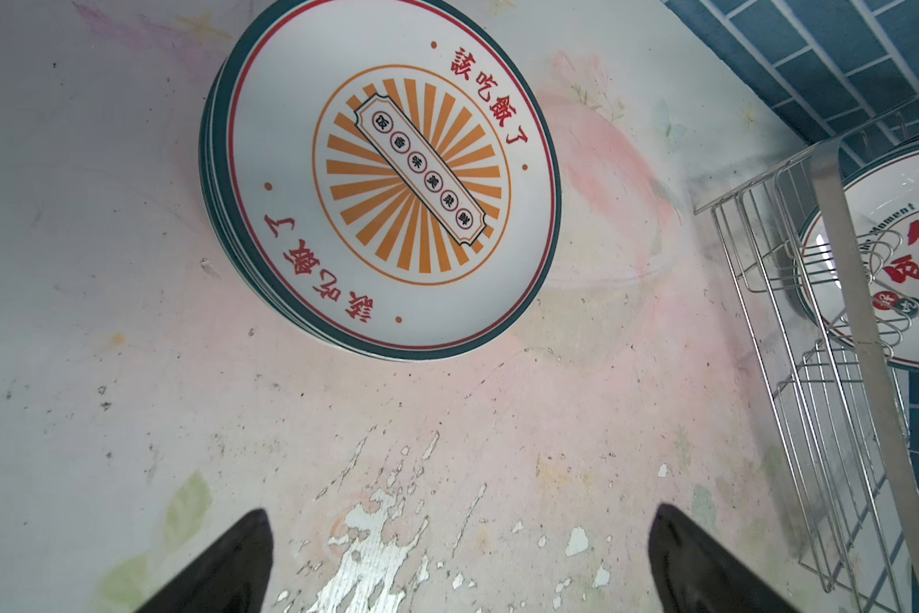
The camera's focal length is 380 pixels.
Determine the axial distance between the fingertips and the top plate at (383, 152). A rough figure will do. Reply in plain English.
The approach-axis offset between the TCP and the top plate at (383, 152) is 15 centimeters.
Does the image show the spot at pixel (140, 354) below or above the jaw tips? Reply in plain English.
The spot at pixel (140, 354) appears above the jaw tips in the image.
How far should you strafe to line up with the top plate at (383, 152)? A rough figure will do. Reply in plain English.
To be in line with the top plate at (383, 152), the fingertips should slide 4 centimeters to the left.
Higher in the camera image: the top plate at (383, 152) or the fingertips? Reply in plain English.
In the camera image, the top plate at (383, 152) appears higher than the fingertips.
